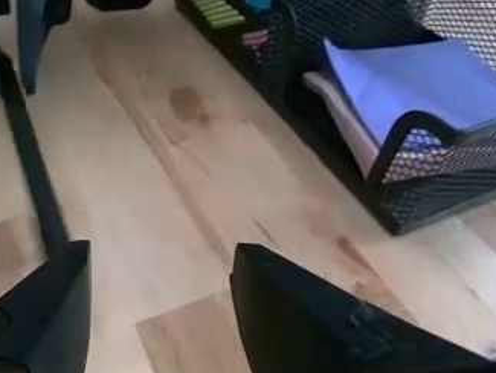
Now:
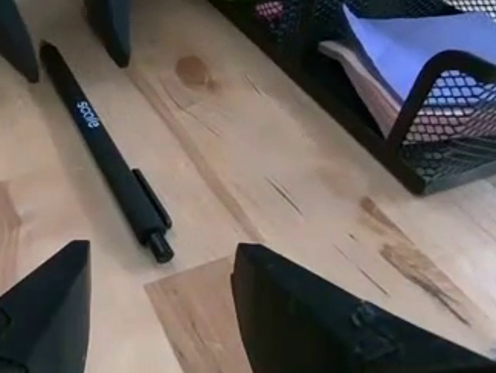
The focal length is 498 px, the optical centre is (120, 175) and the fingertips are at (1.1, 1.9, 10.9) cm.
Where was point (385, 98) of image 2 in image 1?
[363, 139]
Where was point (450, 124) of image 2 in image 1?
[427, 162]
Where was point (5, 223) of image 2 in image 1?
[10, 263]
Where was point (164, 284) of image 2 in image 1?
[154, 322]
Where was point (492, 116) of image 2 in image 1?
[466, 154]
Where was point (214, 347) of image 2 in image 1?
out of view
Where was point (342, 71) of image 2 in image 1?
[324, 105]
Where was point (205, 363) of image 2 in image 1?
out of view
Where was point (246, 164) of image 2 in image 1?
[233, 202]
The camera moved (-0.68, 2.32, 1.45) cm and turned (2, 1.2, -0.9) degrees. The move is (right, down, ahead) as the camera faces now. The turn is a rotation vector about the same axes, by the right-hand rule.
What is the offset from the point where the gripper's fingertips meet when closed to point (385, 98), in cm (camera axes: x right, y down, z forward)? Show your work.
In image 1: (363, 139)
Lens distortion: small
Corrected for the turn = (363, 139) rotated by (-2, -1.2, 0.9) degrees = (350, 160)
Shift in y = 160 - 98 = 62 px
Pixels from centre = 160 - 175 = -15 px
Depth = (focal length × move down - pixels from centre × move ahead) / shift = (498 × 2.32 - (-15) × 1.45) / 62 = (1155.36 - (-21.75)) / 62 = 1177.11 / 62 = 19.0 cm
Right of the camera = (x - centre x) × depth / focal length = (385 - 120) × 19.0 / 498 = 10.1 cm
Down from the camera = (y - centre y) × depth / focal length = (98 - 175) × 19.0 / 498 = -2.9 cm
Offset = (right, down, depth) - fingertips = (10.1, -2.9, 19.0) - (1.1, 1.9, 10.9) = (9.0, -4.8, 8.1) cm
Is that point where the fingertips would close? no
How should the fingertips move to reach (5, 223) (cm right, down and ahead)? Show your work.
In image 1: (10, 263)
Lens distortion: small
Corrected for the turn = (10, 263) rotated by (-2, -1.2, 0.9) degrees = (-3, 280)
Shift in y = 280 - 223 = 57 px
Pixels from centre = 280 - 175 = 105 px
Depth = (focal length × move down - pixels from centre × move ahead) / shift = (498 × 2.32 - 105 × 1.45) / 57 = (1155.36 - 152.25) / 57 = 1003.11 / 57 = 17.6 cm
Right of the camera = (x - centre x) × depth / focal length = (5 - 120) × 17.6 / 498 = -4.1 cm
Down from the camera = (y - centre y) × depth / focal length = (223 - 175) × 17.6 / 498 = 1.7 cm
Offset = (right, down, depth) - fingertips = (-4.1, 1.7, 17.6) - (1.1, 1.9, 10.9) = (-5.2, -0.2, 6.7) cm
Is that point where the fingertips would close? no
